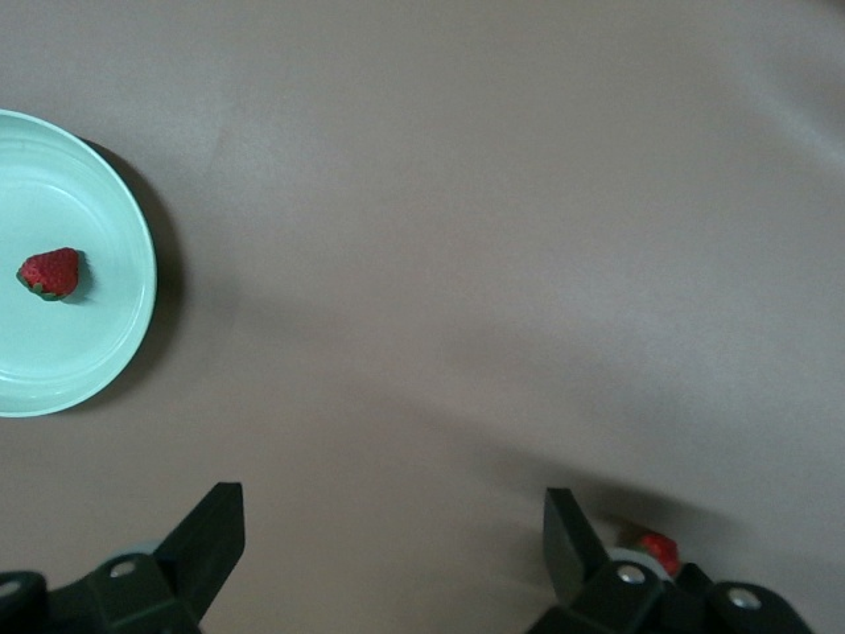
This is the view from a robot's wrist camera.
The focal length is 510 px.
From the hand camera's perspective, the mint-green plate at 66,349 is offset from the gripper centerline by 1.1in up.
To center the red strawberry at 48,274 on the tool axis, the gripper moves 9.3in left and 3.1in up.
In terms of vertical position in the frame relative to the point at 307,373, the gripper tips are further down.
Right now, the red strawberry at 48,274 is 11.9in from the gripper tips.
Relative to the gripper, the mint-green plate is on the left.
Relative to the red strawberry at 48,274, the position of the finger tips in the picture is lower.
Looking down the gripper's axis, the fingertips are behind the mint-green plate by 7.6in.
